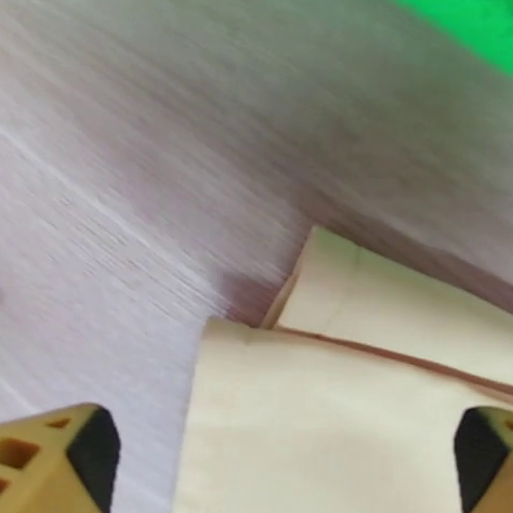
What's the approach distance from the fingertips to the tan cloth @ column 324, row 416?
Estimated 38 millimeters.
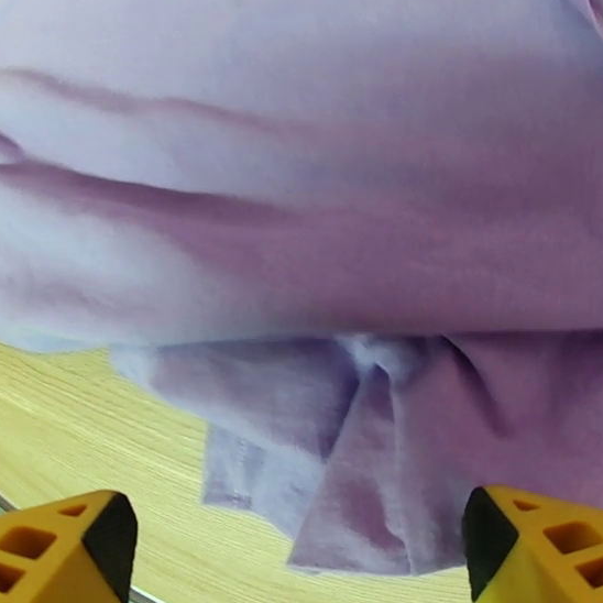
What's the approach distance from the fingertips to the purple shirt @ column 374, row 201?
Estimated 71 millimeters.
